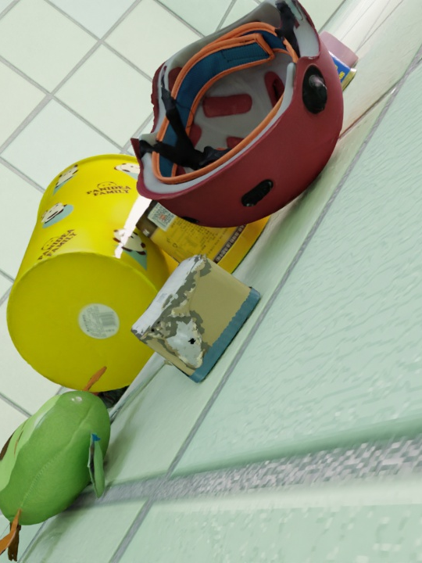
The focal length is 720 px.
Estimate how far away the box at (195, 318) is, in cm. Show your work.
Opposite edges: (229, 272), (164, 359)
True span ≈ 9.2 cm
Span in the image = sqrt((229 - 164)^2 + (359 - 272)^2) = 109 px
Depth = focal length * true span / span in the image = 720 * 9.2 / 109 = 60.8 cm
